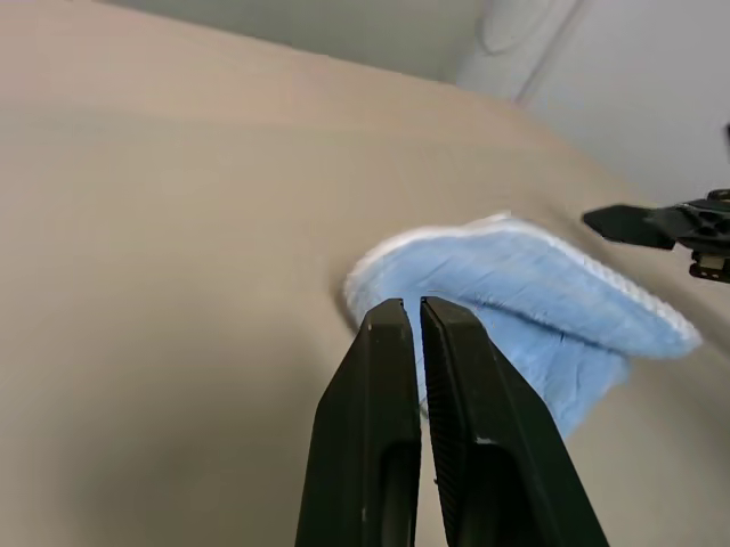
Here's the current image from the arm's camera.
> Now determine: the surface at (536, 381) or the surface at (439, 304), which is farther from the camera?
the surface at (536, 381)
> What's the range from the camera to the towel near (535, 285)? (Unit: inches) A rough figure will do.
around 9 inches
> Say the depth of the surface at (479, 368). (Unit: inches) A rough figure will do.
around 3 inches
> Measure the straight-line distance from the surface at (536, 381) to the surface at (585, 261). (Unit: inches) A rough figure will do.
around 3 inches
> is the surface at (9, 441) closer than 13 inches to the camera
yep
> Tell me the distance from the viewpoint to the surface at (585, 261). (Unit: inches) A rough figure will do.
around 9 inches
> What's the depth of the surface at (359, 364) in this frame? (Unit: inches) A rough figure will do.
around 3 inches
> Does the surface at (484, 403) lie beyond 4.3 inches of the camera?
nope
